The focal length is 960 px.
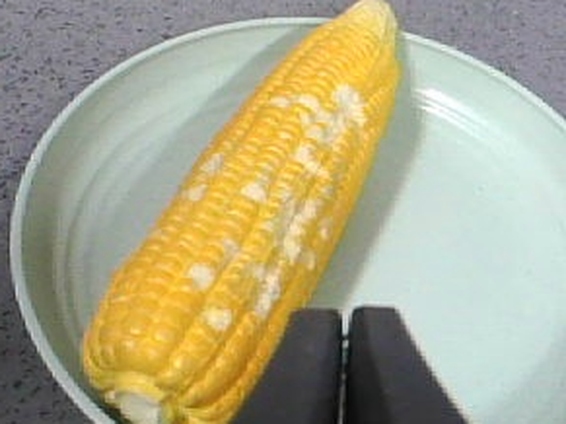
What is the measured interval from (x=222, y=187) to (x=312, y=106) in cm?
4.4

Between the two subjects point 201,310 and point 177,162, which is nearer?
point 201,310

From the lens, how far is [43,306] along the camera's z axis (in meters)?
0.271

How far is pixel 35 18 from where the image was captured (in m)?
0.379

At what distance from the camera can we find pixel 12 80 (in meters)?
0.354

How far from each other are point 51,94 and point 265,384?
27.2 centimetres

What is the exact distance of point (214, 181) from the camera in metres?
0.279

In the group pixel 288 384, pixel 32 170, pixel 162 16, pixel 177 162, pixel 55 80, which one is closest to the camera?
pixel 288 384

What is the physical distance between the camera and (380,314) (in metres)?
0.116

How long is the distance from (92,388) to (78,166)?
80mm

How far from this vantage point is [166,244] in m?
0.267

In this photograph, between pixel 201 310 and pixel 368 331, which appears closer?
pixel 368 331

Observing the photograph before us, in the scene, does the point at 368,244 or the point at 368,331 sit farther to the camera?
the point at 368,244

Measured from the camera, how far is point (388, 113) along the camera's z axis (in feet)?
1.068

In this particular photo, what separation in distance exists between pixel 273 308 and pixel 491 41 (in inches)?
7.28

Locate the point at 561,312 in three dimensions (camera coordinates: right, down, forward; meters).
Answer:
(0.085, 0.031, 0.295)

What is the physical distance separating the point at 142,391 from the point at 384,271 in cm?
9.0

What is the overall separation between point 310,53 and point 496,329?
10.9 cm

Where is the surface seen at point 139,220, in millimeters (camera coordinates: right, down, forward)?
(-45, 3, 310)

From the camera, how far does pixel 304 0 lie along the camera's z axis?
1.321ft

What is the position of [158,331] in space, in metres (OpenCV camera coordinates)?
(-0.031, 0.030, 0.250)

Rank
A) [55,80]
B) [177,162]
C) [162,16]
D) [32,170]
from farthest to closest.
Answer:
1. [162,16]
2. [55,80]
3. [177,162]
4. [32,170]

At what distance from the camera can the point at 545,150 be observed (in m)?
0.336
